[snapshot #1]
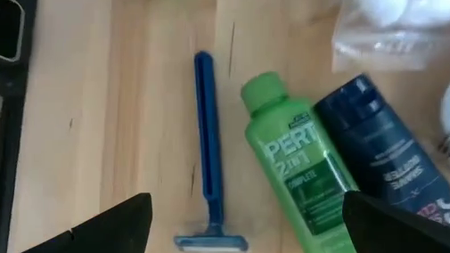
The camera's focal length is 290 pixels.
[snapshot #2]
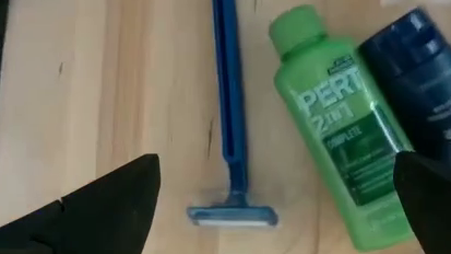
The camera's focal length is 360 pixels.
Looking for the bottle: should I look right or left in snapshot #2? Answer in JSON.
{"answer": "right"}

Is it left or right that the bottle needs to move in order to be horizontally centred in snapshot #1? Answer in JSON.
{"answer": "left"}

